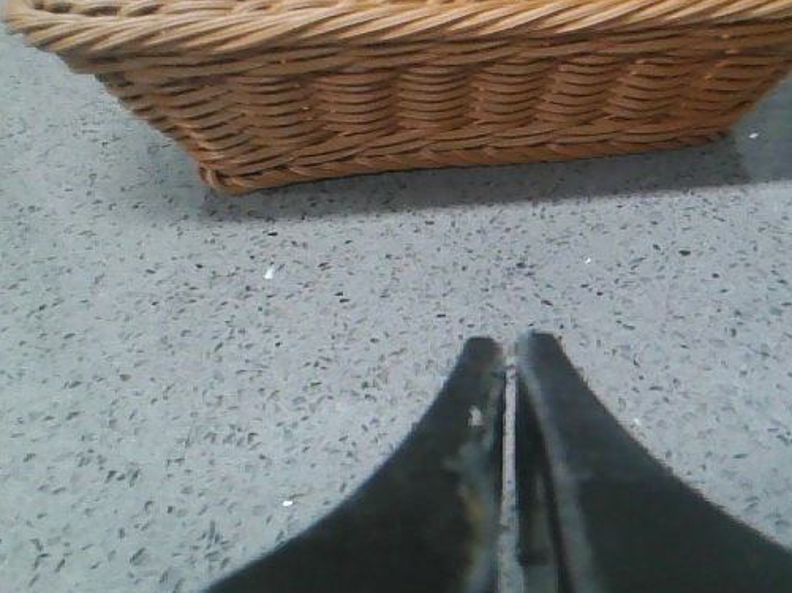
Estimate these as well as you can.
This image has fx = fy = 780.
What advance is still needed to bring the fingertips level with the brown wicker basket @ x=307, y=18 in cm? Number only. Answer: 9.1
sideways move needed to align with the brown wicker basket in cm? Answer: left: 4.5
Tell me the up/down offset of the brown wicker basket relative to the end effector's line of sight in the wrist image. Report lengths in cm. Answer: up: 4.9
